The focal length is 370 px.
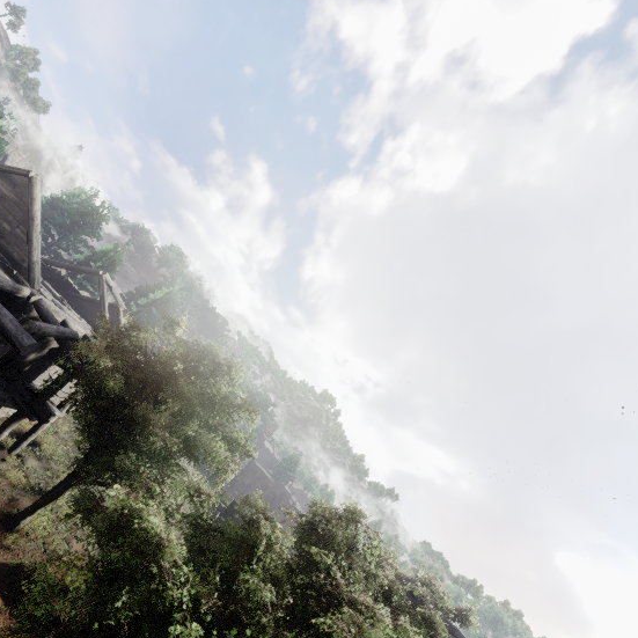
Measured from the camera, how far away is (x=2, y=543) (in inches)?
450

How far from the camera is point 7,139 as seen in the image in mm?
37284

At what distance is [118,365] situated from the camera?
11.9m

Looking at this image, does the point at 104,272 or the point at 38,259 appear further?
the point at 104,272

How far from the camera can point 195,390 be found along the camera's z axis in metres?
13.1

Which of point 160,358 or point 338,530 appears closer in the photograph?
point 338,530

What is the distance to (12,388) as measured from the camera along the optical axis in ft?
40.8

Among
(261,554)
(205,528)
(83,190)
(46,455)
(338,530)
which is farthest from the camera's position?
(83,190)

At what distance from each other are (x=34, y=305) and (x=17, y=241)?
285 cm

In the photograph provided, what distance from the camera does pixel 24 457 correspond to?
15878 millimetres

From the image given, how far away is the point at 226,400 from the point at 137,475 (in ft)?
12.5

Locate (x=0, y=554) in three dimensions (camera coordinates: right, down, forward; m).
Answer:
(-10.20, 7.50, 11.10)

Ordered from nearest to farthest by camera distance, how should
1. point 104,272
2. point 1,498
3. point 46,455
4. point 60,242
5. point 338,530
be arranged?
point 338,530
point 1,498
point 46,455
point 104,272
point 60,242

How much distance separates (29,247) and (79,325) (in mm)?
4480

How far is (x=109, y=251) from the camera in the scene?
1299 inches

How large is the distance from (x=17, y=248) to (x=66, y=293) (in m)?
14.7

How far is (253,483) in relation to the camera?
4794 cm

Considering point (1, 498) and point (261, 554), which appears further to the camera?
point (1, 498)

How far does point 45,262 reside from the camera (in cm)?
2309

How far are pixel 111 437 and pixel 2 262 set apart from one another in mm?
8237

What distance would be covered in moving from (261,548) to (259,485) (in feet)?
148

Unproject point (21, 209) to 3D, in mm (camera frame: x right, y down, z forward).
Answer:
(-12335, -4504, 14749)

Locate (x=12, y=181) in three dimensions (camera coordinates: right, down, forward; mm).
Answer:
(-12964, -5757, 15046)
